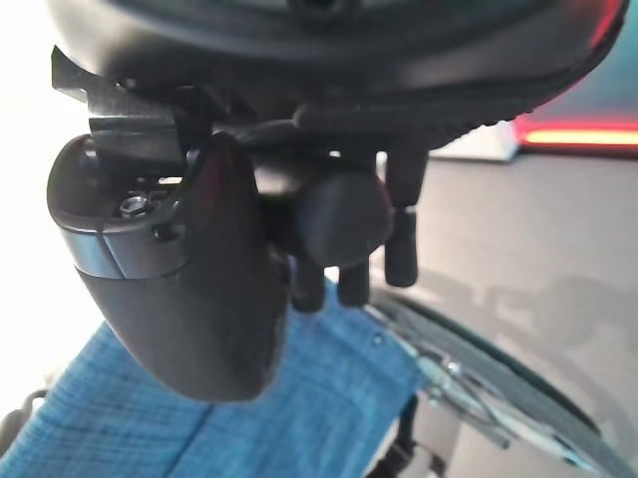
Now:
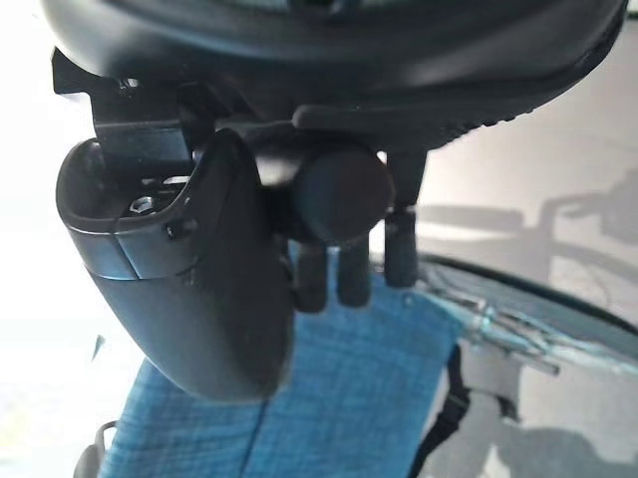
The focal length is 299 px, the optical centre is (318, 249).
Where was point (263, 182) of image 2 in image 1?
moved
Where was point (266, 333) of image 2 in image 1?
on the gripper
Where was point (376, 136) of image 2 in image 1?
on the gripper
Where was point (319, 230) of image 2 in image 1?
on the gripper
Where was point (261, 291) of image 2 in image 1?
on the gripper
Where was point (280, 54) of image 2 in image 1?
on the gripper
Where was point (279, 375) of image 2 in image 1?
on the gripper
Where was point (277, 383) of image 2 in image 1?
on the gripper
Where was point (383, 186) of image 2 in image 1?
on the gripper
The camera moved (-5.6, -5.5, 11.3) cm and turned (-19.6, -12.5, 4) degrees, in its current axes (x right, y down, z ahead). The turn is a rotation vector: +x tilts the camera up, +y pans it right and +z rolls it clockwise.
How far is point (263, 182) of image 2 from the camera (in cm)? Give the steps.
In image 1: it moved, so can't triangulate
Depth ≈ 7.4 cm
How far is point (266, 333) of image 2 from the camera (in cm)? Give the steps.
In image 1: it moves with the camera, so can't triangulate
Depth ≈ 8.6 cm
